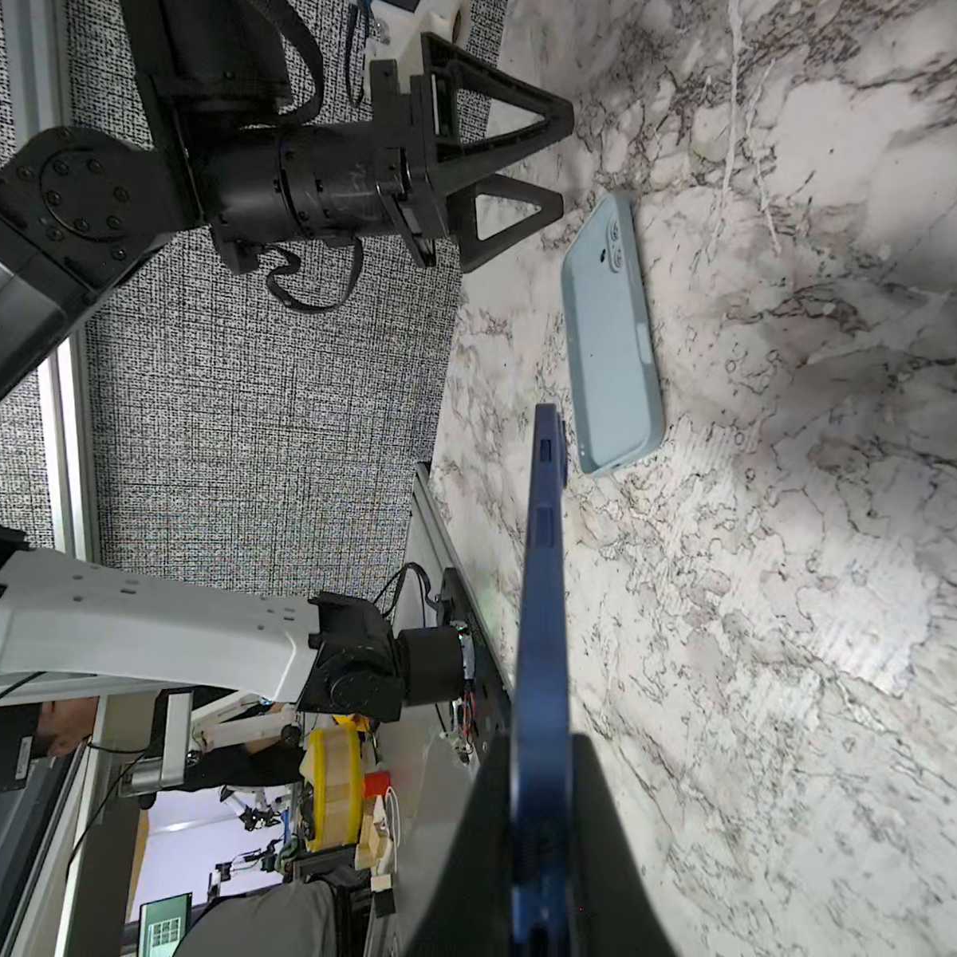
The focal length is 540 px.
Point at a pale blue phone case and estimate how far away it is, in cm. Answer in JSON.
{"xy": [616, 387], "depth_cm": 31.6}
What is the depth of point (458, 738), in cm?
49.8
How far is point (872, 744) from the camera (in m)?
0.172
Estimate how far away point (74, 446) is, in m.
0.569
